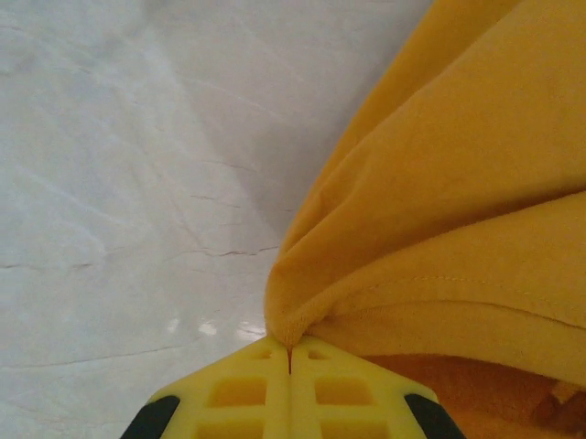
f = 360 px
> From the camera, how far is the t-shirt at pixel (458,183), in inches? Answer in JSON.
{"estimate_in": 4.8}
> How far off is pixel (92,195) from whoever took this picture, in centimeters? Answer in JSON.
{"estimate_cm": 16.3}
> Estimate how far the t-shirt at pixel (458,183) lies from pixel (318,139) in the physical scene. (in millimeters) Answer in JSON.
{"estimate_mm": 63}
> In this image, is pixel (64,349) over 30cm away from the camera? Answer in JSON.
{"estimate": false}
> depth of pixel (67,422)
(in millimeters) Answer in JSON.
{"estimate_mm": 185}
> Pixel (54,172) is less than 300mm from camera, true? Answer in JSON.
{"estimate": true}
